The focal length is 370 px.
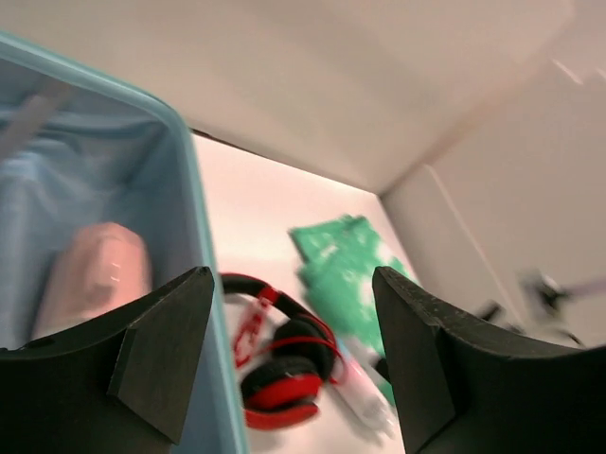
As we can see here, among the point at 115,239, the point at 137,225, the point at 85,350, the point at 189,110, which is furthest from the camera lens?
the point at 189,110

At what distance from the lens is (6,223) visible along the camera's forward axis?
320mm

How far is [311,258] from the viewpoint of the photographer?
60.1cm

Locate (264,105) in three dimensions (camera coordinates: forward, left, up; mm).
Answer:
(630, 70, 217)

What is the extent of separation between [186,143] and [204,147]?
22.0 cm

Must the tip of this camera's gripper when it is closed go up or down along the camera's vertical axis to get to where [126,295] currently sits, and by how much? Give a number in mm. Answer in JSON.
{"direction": "down", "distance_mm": 35}

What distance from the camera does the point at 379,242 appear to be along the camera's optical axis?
0.741 meters

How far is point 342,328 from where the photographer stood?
553 mm

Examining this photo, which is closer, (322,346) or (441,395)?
(441,395)

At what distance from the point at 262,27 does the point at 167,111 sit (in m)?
0.215

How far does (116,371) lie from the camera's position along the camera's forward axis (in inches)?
2.95

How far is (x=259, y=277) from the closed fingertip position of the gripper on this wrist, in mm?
385

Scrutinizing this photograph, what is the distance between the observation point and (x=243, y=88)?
23.19 inches

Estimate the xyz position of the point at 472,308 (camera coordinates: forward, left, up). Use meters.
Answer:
(0.809, -0.367, -0.168)

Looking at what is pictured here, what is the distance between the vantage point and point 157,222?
392mm

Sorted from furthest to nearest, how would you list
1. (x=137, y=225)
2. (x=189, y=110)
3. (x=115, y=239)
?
(x=189, y=110)
(x=137, y=225)
(x=115, y=239)

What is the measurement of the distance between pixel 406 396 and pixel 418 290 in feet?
0.098

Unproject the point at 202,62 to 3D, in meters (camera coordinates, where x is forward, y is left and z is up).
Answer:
(0.532, 0.150, 0.245)

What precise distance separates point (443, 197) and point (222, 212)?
56.9 cm

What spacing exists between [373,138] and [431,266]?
1.097ft

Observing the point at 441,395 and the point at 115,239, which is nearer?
the point at 441,395

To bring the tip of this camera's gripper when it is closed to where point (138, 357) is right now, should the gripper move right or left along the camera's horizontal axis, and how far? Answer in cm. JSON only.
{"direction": "left", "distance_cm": 3.2}

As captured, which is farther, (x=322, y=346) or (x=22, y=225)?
(x=322, y=346)

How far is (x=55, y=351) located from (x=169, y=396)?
0.148 ft

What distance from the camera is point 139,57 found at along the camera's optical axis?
49.5 centimetres

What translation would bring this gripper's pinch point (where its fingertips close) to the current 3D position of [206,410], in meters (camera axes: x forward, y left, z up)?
(0.128, 0.069, -0.119)

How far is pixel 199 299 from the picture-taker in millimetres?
131
